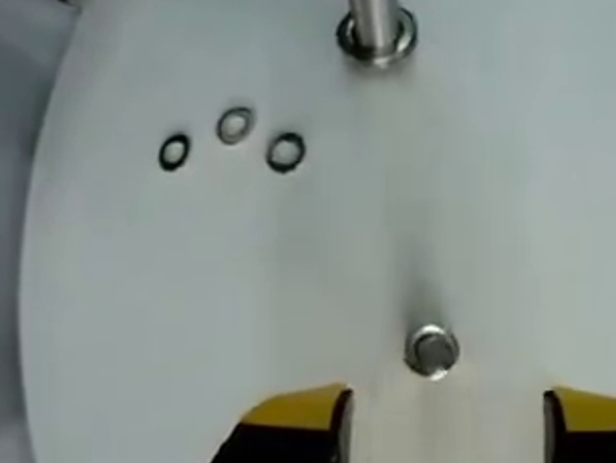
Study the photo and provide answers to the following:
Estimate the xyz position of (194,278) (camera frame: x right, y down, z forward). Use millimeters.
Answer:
(-50, 20, 182)

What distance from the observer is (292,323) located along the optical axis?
16.5 cm

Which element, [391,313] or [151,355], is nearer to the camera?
[391,313]

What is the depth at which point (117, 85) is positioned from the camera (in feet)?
0.759

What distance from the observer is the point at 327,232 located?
0.171 meters

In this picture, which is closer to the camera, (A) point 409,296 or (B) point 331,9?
(A) point 409,296

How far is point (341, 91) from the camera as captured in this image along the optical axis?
188 millimetres

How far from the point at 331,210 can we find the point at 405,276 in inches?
1.59

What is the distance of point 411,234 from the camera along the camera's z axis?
16.2 cm

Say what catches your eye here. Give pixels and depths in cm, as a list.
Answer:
- small bolt [431, 351]: 14.8 cm

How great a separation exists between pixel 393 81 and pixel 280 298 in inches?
4.20

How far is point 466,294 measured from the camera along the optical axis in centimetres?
15.0

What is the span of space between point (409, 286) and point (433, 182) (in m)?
0.043

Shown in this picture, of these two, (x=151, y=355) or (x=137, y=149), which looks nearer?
(x=151, y=355)

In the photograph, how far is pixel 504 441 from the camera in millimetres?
132

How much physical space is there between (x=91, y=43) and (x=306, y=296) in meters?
0.238

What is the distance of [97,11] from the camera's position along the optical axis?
10.54 inches

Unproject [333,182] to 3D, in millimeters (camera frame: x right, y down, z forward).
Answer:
(10, -20, 176)
